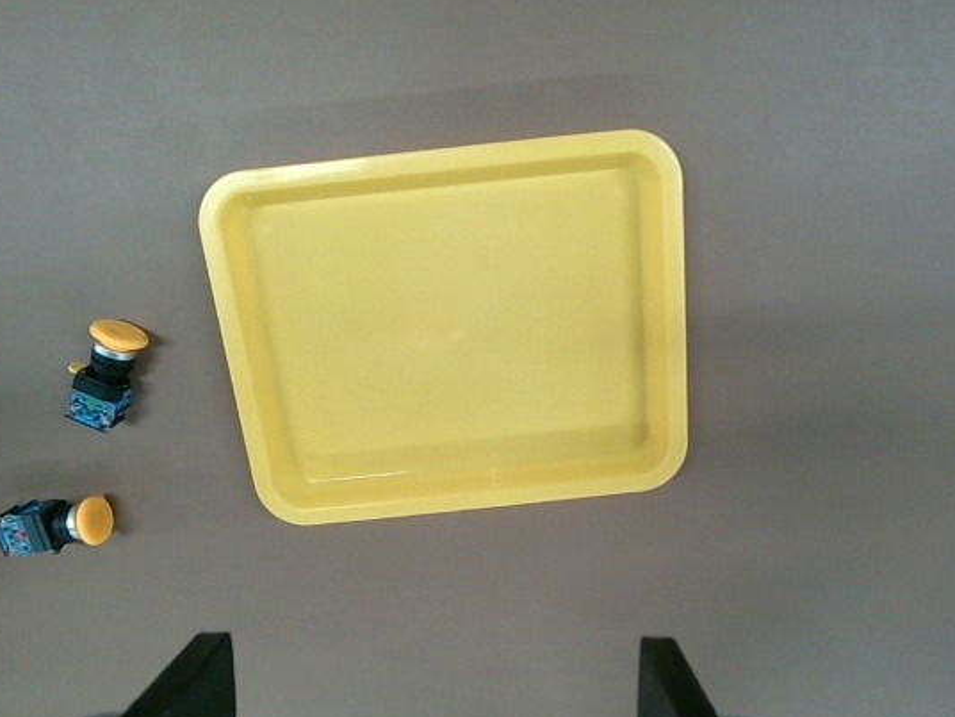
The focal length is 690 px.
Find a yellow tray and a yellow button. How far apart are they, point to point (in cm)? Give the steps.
Yellow tray: pixel (453, 323), depth ≈ 52.3 cm
Yellow button: pixel (120, 336), depth ≈ 49.9 cm
Difference in the image plane ≈ 24.2 cm
Depth difference = 52.3 − 49.9 = 2.4 cm
Total distance = √(difference in the image plane² + depth difference²) = √(24.2² + 2.4²) = 24.3 cm
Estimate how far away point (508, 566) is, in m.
0.58
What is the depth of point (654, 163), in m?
0.47
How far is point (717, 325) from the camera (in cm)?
52.7
